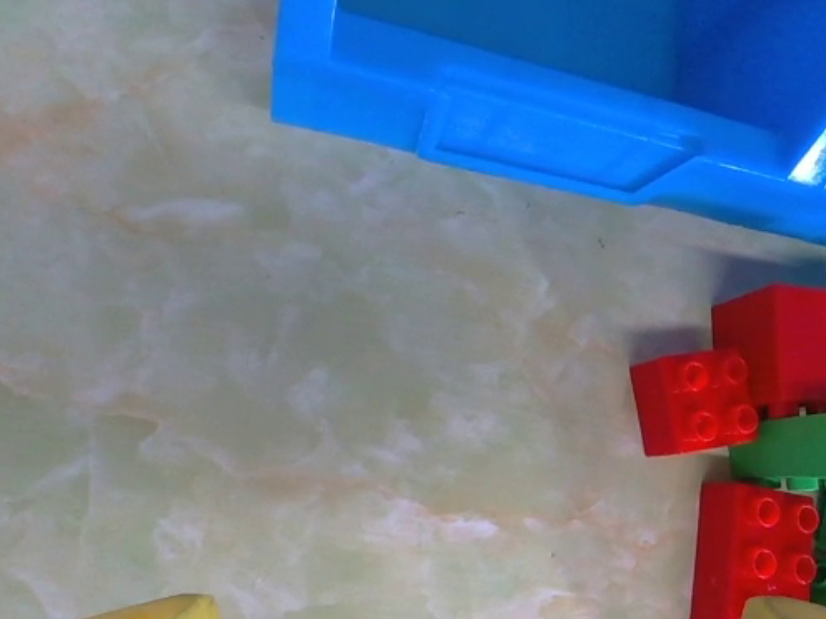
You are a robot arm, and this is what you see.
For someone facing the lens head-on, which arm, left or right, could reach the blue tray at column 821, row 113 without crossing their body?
left
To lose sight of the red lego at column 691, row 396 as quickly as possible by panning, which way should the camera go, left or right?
left
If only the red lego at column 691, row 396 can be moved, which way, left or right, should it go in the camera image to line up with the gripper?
left
